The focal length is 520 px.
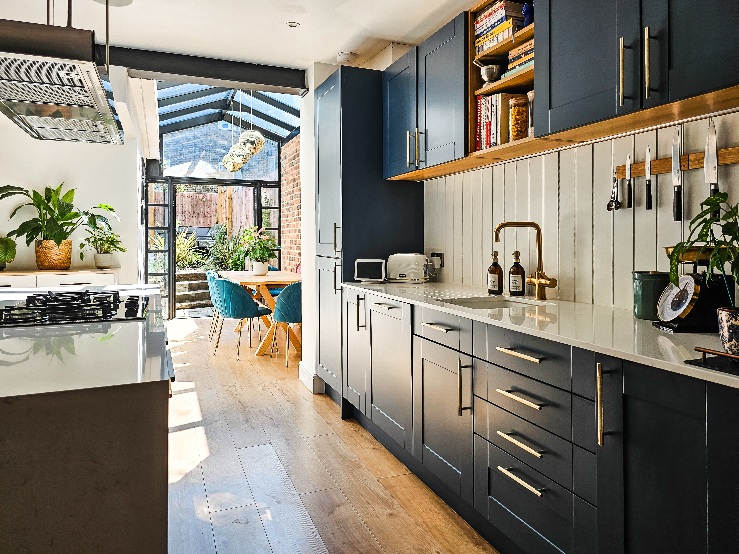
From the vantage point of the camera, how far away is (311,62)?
3.78 metres

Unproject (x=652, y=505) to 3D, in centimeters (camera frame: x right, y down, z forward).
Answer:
(68, 55, 124)

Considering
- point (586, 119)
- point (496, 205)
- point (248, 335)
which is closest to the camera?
point (586, 119)

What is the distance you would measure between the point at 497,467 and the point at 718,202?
3.55 feet

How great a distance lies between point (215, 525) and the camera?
6.77 ft

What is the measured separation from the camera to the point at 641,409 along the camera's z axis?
1262 mm

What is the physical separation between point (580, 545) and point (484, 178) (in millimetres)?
1930

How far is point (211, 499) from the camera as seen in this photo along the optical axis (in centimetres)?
227

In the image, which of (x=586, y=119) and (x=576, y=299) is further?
(x=576, y=299)

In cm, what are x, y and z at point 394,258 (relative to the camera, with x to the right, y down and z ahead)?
(16, -12, 331)

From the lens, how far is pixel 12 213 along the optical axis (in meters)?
4.70

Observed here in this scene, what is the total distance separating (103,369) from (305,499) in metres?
1.43

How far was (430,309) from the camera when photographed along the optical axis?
2.29 meters

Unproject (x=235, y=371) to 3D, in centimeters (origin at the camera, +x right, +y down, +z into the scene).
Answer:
(-116, 82, 446)

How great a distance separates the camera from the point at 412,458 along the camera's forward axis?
255 centimetres

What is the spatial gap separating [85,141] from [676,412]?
265cm

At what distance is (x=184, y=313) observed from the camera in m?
7.67

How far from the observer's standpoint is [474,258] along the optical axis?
298 centimetres

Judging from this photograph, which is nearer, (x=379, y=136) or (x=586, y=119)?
(x=586, y=119)

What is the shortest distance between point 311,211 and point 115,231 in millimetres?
2387

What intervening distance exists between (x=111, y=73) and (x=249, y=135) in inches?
70.9

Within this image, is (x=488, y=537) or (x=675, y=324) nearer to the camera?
(x=675, y=324)

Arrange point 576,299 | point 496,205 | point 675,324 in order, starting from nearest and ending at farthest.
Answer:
point 675,324, point 576,299, point 496,205
